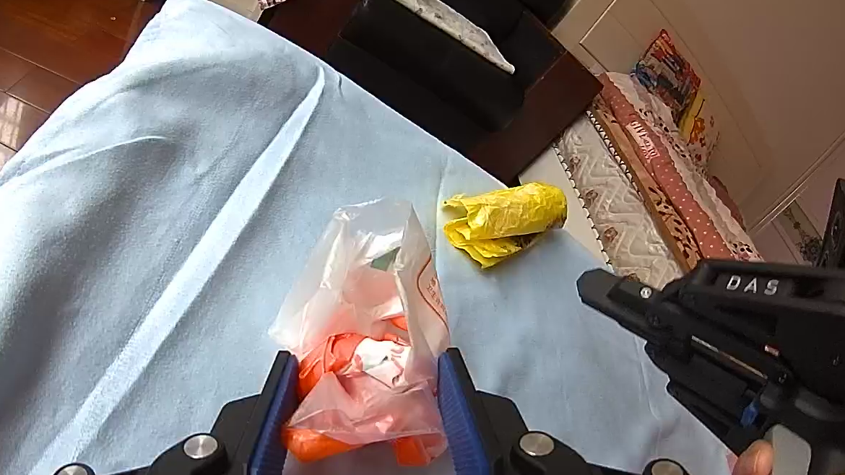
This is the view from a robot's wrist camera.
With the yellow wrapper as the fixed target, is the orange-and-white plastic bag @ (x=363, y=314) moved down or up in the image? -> Up.
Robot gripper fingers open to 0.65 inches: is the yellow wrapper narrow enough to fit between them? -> No.
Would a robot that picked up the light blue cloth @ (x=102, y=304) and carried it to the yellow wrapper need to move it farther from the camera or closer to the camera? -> Farther.
